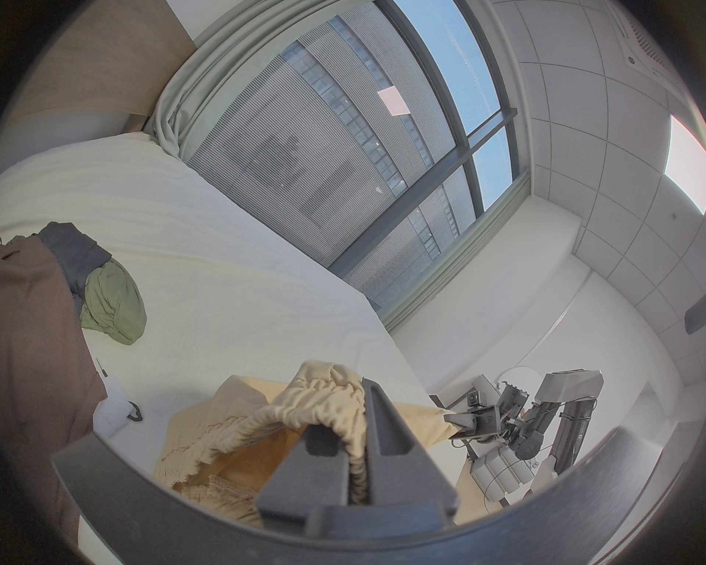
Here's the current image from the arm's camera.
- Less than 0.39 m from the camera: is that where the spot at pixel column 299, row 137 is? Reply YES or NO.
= NO.
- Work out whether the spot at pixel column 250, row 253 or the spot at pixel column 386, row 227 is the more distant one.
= spot at pixel column 386, row 227
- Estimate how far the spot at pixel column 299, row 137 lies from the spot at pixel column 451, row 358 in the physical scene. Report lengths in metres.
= 2.37
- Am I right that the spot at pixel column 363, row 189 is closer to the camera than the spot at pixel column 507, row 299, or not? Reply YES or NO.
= YES.
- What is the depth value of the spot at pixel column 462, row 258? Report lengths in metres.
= 1.92
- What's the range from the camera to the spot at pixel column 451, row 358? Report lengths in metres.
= 1.85
